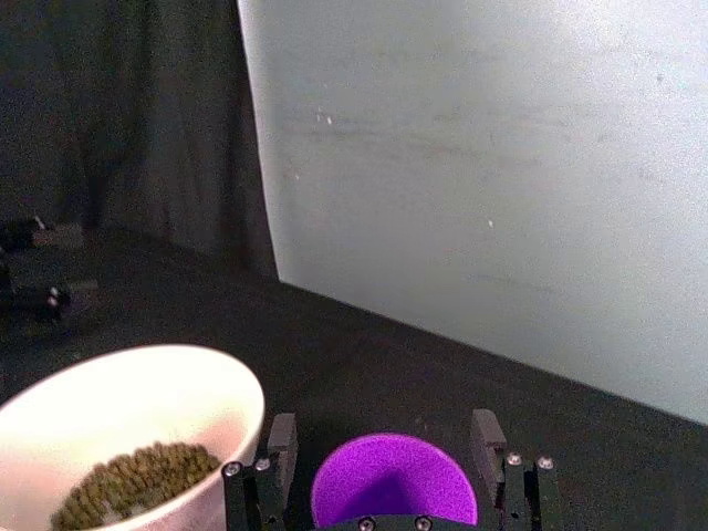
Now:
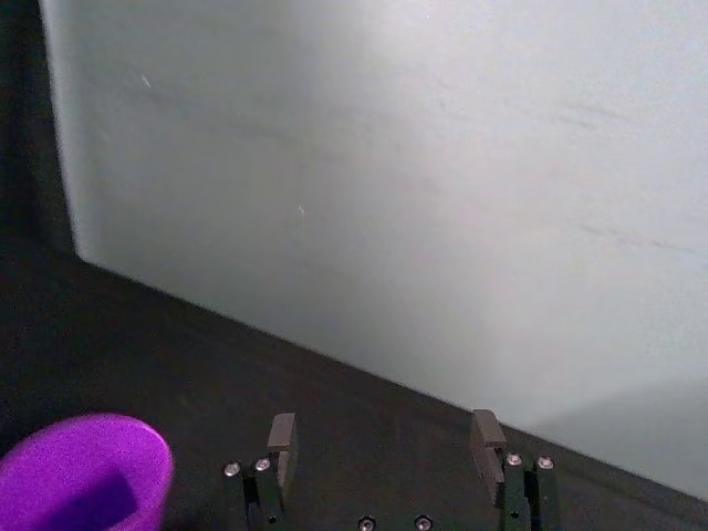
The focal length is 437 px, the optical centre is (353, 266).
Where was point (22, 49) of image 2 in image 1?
[236, 115]
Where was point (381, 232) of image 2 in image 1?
[585, 237]
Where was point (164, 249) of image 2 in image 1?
[352, 275]
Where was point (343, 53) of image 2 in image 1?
[527, 51]
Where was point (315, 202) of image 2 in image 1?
[505, 213]
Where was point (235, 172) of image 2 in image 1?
[417, 192]
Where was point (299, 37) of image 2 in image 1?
[476, 46]
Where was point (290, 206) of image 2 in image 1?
[477, 219]
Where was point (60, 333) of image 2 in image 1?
[293, 350]
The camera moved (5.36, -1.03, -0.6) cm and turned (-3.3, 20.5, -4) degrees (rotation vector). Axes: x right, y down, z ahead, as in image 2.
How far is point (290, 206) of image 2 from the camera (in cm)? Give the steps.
Match in image 1: (477, 219)
Lens distortion: small
With the camera's turn undone = (477, 219) rotated by (3.3, -20.5, 4) degrees = (322, 198)
Parallax in x = 322 - 290 = 32 px
Pixels from centre = 322 - 353 = -31 px
Depth = (focal length * move right - pixels from centre * move ahead) / parallax = (437 * 5.36 - (-31) * (-0.6)) / 32 = (2342.32 - 18.6) / 32 = 2323.72 / 32 = 72.6 cm
